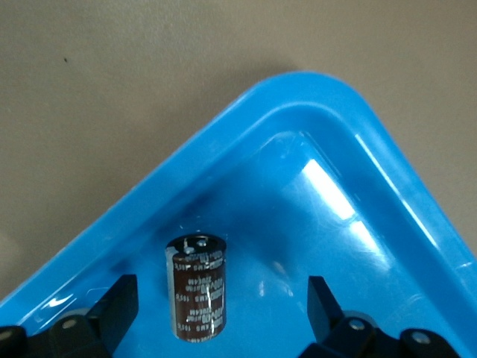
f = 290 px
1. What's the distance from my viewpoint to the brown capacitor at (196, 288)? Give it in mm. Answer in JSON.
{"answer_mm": 134}
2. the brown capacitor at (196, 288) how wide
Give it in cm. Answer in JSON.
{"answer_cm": 2.7}
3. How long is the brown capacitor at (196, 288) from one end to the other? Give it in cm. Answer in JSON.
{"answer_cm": 5.3}
